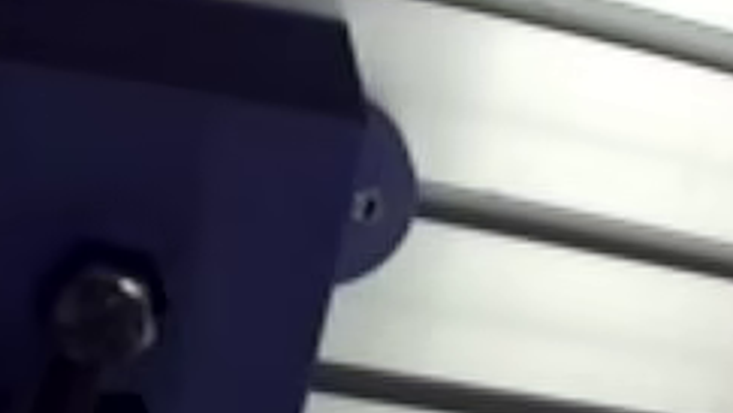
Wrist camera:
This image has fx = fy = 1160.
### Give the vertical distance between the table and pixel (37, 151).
7 cm.

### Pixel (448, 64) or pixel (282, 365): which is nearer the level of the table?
Pixel (448, 64).

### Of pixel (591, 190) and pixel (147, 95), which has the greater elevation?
Pixel (147, 95).

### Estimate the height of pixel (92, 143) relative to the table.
7 cm.

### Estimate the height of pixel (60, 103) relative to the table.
7 cm.

